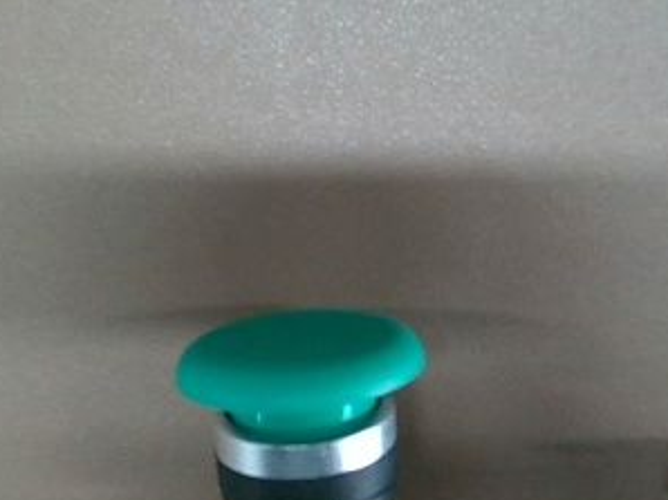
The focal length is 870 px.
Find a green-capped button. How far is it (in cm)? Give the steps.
Position in the image: (297, 375)
Endpoints: (178, 384), (422, 368)
Apparent size = sqrt((422 - 178)^2 + (384 - 368)^2) = 245 px
Actual size: about 3.7 cm
Distance = focal length * actual size / apparent size = 870 * 3.7 / 245 = 13.1 cm
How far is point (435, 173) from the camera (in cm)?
15.5
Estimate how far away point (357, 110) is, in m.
0.15
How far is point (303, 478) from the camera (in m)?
0.13
